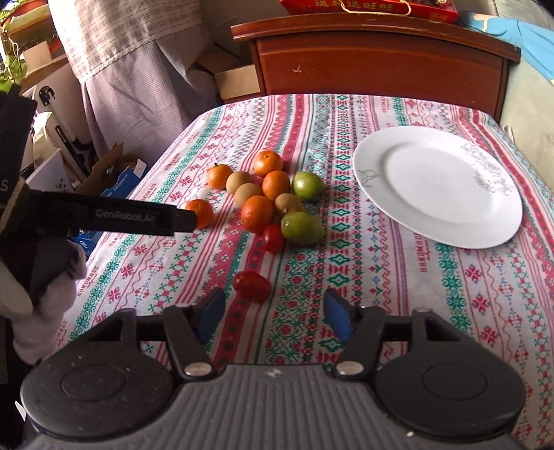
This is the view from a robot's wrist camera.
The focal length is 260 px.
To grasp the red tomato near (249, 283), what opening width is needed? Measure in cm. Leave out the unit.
2.1
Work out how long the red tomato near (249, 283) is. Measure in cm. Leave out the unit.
3.0
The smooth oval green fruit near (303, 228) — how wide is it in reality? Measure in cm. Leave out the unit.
3.5
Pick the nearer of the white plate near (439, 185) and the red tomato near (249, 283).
red tomato
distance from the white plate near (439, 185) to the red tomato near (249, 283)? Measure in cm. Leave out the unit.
21.9
